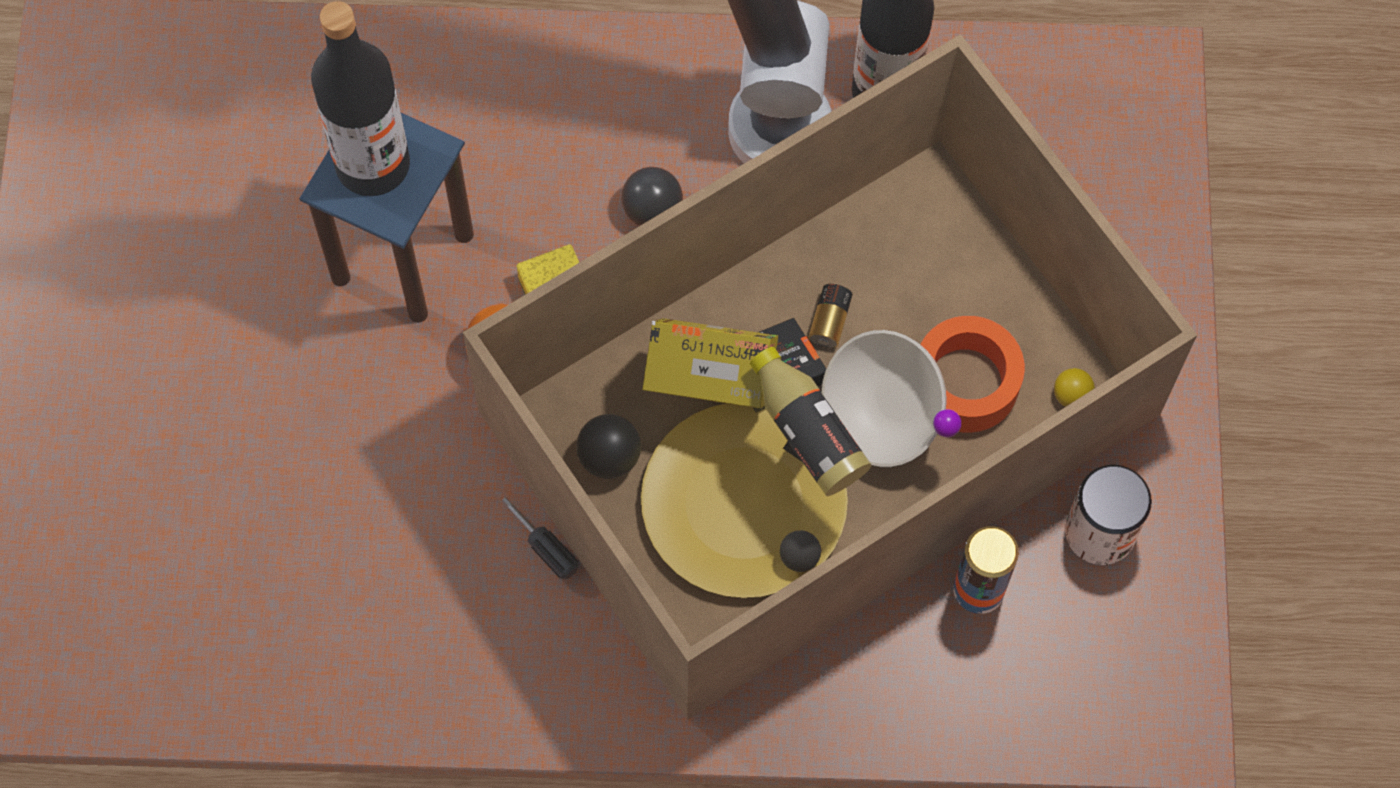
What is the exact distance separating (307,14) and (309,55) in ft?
0.170

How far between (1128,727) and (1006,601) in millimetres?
178

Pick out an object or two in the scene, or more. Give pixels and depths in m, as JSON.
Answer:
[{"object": "bottle", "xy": [809, 424], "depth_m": 2.676}, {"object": "battery", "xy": [830, 315], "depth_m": 2.871}]

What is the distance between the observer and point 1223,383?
12.265 ft

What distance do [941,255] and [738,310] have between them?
0.751ft

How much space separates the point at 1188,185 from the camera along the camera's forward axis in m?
2.968

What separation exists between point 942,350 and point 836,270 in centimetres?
15.1

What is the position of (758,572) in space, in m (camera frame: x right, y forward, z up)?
(0.060, 2.792, -0.184)

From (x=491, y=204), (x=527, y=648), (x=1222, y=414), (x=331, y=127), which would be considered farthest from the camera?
(x=1222, y=414)

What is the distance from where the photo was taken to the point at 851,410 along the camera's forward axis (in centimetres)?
284.8

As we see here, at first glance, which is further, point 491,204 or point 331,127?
point 491,204

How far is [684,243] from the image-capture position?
2.786 metres

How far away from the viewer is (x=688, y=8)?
3945 mm

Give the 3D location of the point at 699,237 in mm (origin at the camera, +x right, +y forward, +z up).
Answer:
(-1, 2797, 161)

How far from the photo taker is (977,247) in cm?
293.6

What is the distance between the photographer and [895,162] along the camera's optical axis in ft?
9.697

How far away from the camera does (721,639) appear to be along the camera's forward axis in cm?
255.2

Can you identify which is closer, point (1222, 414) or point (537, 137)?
point (537, 137)
